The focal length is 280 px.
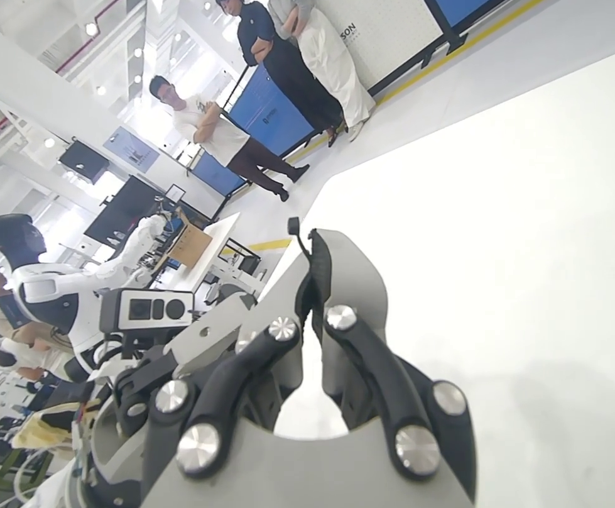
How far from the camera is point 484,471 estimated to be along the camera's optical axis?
18.7 cm

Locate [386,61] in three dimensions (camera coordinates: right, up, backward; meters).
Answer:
(0.669, 1.598, -2.227)

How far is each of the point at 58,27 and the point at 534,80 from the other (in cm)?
509.4

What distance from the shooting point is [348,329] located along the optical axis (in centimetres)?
8.5

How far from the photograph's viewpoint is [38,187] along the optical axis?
13.886 ft

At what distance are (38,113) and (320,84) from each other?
10.323 ft

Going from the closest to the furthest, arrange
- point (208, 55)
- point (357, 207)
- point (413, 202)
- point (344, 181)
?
1. point (413, 202)
2. point (357, 207)
3. point (344, 181)
4. point (208, 55)

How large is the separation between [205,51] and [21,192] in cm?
321.3

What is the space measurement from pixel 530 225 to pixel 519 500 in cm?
21.1

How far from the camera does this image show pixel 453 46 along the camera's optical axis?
1.957 meters

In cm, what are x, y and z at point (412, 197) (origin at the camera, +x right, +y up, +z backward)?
(15.9, 8.4, -40.2)

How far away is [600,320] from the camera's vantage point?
0.569ft

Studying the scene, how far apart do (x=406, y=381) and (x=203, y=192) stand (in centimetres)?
483.0

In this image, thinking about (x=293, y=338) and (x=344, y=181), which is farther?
(x=344, y=181)

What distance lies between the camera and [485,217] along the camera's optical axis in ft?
0.936

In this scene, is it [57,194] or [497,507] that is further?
[57,194]

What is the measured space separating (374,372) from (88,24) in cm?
556.6

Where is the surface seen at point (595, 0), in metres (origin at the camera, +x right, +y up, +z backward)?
(1.362, 1.197, -1.148)

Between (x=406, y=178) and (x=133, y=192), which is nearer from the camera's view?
(x=406, y=178)

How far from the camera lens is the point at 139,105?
4753 mm

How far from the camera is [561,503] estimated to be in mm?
152

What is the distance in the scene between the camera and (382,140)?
6.883 ft

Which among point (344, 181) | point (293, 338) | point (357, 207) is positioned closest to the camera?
point (293, 338)
